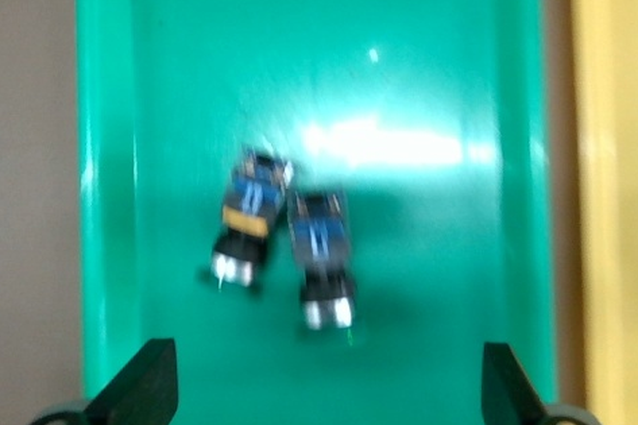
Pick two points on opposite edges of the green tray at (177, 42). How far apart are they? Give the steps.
Real span ≈ 25.2 cm
Edge pixels: (82, 203), (548, 191)
Span in the image = sqrt((548 - 82)^2 + (203 - 191)^2) = 466 px
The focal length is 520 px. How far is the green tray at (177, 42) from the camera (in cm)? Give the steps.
Distance = focal length * real span / span in the image = 520 * 25.2 / 466 = 28.1 cm
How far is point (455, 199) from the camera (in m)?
0.301
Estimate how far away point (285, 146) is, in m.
0.303
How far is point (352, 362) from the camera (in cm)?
29.9
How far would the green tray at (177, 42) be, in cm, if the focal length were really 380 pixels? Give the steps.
Distance = focal length * real span / span in the image = 380 * 25.2 / 466 = 20.5 cm
